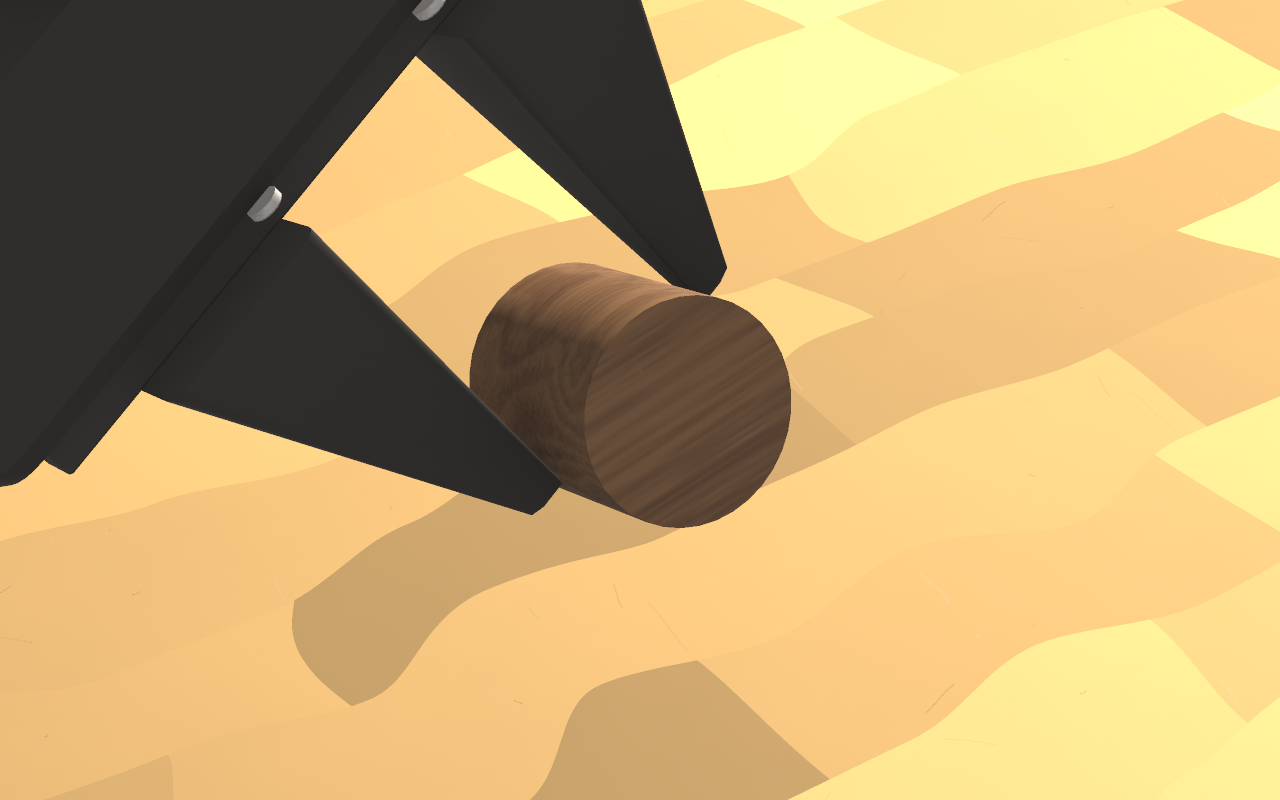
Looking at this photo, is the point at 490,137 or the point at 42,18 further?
the point at 490,137

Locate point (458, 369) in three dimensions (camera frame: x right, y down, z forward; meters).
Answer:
(-0.058, -0.010, 1.160)

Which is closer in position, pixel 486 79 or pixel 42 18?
pixel 42 18

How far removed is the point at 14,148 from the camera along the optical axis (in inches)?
17.28

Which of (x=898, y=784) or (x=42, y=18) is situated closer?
(x=42, y=18)

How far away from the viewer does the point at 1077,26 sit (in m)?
1.370

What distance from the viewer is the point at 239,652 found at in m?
1.033

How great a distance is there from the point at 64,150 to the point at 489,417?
7.3cm

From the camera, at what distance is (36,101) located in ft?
1.441

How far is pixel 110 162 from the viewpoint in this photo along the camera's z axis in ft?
1.460

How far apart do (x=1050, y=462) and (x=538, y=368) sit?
2.139 ft

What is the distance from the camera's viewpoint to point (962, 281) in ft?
3.980

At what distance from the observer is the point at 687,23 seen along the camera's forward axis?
1.364m

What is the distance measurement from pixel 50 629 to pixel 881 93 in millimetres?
422

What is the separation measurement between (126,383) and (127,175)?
29 millimetres

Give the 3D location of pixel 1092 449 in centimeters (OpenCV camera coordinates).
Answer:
(14.2, 1.6, 113.1)

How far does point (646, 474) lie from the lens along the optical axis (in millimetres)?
481

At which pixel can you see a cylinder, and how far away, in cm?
(636, 391), 47.9 cm
